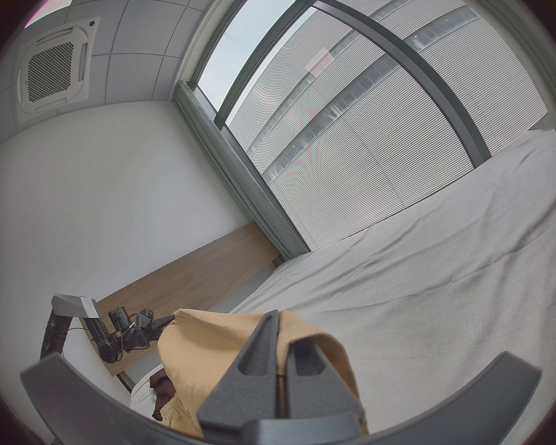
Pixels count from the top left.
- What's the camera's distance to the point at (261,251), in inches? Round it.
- 55 in
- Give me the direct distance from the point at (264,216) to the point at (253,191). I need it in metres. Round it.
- 0.24 m
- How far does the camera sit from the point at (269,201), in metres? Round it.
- 1.36 m
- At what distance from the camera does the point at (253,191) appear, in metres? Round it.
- 1.36 m
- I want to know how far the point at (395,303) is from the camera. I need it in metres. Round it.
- 0.28 m
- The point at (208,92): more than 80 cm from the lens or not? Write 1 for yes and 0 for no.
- 1
